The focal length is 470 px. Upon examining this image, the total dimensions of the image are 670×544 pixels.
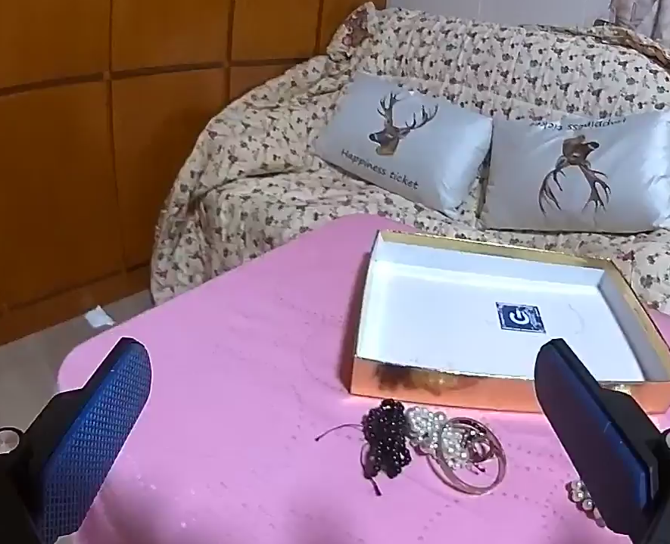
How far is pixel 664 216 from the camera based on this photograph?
30.94 inches

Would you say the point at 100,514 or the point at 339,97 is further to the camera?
the point at 339,97

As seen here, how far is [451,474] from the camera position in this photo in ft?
0.91

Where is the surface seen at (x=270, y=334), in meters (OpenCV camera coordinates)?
(-0.055, 0.054, 0.397)

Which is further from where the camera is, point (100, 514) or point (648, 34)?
point (648, 34)

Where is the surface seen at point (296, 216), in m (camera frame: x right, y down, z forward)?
(-0.092, -0.131, 1.108)

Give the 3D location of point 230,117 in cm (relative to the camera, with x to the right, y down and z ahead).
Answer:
(-28.1, -40.7, 117.3)

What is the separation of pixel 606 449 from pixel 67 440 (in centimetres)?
10.6

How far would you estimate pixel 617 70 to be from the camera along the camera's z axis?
37.71 inches

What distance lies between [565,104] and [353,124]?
0.60m

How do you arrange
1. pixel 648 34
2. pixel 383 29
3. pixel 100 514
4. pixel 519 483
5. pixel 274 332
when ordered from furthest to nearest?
pixel 383 29 > pixel 648 34 > pixel 274 332 > pixel 519 483 > pixel 100 514

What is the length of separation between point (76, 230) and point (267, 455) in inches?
38.61

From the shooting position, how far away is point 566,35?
1.08 m

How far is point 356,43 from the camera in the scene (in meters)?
1.41

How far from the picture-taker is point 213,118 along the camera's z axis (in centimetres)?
114.4

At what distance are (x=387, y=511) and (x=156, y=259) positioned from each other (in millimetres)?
1067

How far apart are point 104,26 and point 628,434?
1.14m

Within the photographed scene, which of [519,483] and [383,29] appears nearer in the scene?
[519,483]

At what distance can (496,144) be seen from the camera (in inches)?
43.89

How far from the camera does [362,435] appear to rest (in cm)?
30.7

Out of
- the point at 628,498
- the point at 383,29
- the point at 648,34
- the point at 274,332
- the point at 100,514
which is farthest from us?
the point at 383,29

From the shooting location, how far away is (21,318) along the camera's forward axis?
99.2 centimetres

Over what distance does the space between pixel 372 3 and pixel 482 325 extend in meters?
1.41
